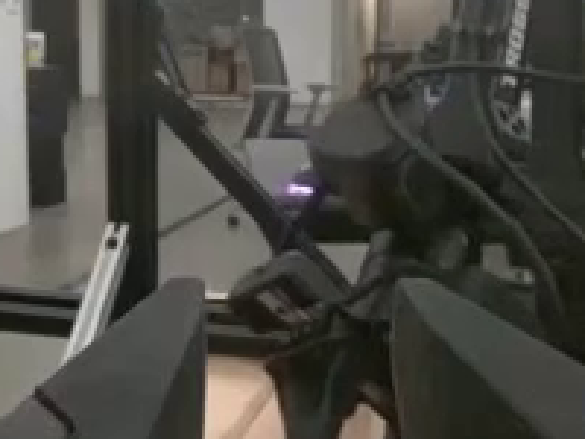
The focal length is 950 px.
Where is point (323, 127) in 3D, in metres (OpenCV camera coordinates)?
(0.016, -0.053, 0.546)

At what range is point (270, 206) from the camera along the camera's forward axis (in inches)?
31.50

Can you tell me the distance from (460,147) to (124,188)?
35.1 centimetres

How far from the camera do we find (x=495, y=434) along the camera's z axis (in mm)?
81

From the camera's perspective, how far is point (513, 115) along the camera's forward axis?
60.3cm

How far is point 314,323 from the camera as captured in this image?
487mm

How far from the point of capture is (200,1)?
16.355 ft

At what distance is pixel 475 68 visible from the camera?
0.557m

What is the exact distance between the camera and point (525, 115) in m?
0.614

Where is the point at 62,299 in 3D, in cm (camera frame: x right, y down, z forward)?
(-21.7, 7.5, 89.1)

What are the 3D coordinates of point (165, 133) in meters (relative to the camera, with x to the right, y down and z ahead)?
(-0.118, -0.080, 0.865)

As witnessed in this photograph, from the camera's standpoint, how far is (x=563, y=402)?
78mm

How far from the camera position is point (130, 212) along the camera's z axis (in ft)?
2.657
